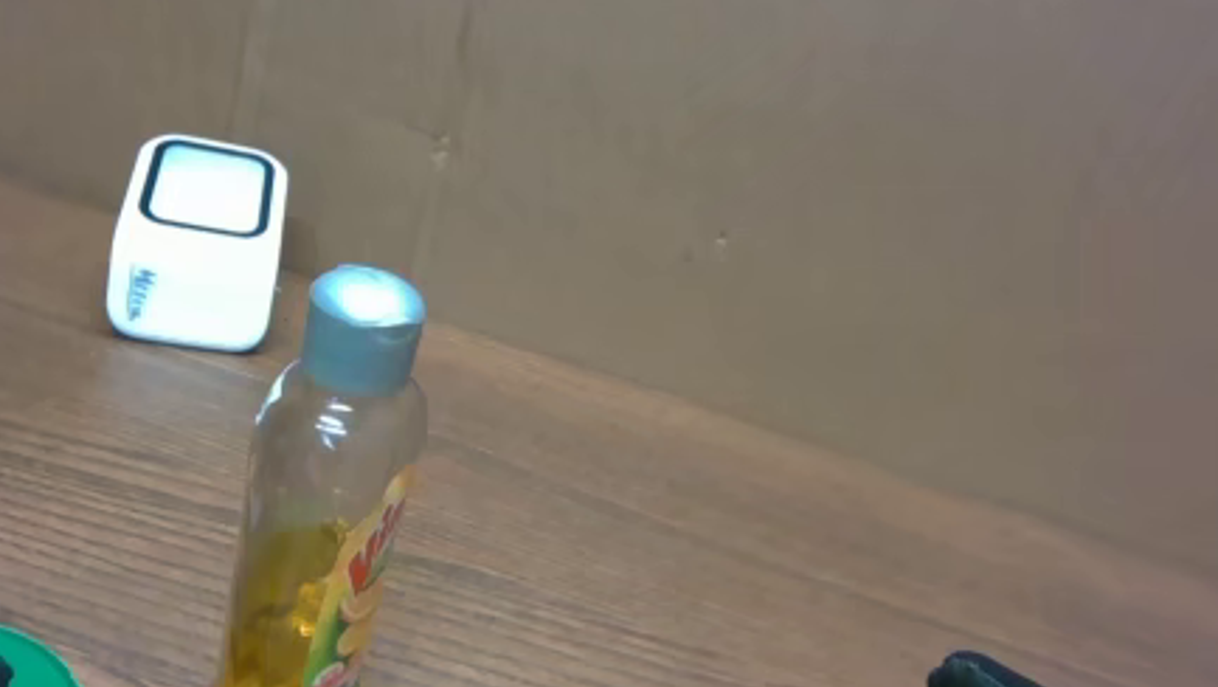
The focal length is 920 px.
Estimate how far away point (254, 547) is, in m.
0.253
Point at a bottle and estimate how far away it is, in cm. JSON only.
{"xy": [341, 418], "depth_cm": 23.9}
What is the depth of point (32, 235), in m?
0.610
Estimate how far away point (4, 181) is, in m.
0.679
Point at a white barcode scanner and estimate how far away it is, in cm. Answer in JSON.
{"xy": [198, 235], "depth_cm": 51.0}
